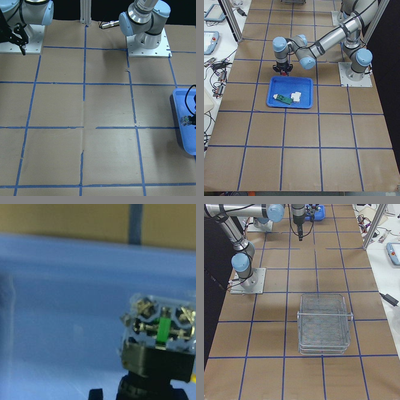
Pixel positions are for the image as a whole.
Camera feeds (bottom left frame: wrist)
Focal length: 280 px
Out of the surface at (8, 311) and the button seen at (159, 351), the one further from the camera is the surface at (8, 311).
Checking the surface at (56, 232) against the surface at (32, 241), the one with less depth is the surface at (32, 241).
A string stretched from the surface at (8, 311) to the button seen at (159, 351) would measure 0.141 meters.
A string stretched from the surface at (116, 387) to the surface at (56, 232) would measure 0.133 meters.
